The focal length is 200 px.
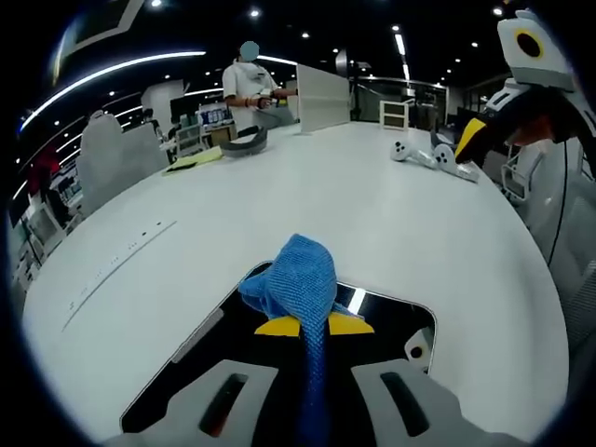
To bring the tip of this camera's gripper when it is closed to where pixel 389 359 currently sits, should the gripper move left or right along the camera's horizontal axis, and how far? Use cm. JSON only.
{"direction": "right", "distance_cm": 3.3}

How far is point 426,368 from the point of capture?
8.6 centimetres

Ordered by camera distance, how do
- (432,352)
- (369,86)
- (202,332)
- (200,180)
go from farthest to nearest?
(369,86) → (200,180) → (202,332) → (432,352)

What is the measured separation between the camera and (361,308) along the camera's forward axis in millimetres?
133

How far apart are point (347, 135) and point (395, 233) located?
72.2 cm

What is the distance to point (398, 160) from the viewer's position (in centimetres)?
44.9

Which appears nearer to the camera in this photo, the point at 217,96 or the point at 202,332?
the point at 202,332

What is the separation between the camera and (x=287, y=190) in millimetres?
324

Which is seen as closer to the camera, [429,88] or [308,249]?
[308,249]

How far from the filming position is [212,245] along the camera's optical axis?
0.214 m

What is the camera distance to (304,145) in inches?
24.95

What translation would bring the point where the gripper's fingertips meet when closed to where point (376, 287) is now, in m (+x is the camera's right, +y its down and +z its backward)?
(0.059, -0.001, -0.030)

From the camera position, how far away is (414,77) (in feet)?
13.462

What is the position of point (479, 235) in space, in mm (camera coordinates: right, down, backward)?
(227, 9, -191)

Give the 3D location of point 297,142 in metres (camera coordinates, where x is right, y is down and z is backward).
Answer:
(-0.046, -0.318, -0.688)

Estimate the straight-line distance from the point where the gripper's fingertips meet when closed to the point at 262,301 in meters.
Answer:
0.032

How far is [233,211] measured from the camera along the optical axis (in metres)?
0.278

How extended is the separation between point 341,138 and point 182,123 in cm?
393.9

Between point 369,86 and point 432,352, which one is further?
point 369,86

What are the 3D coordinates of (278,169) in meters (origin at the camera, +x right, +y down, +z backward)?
(-0.070, -0.134, -0.430)

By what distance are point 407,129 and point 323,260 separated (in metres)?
1.247

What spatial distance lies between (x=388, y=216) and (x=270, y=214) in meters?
0.157

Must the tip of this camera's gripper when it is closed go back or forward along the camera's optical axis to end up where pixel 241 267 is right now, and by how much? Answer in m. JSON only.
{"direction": "forward", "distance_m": 0.058}

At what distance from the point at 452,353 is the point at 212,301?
0.650 ft

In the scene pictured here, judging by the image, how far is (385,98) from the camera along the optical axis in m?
5.040

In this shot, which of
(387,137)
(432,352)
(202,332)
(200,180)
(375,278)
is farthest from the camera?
(387,137)

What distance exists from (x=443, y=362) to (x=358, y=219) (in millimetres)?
186
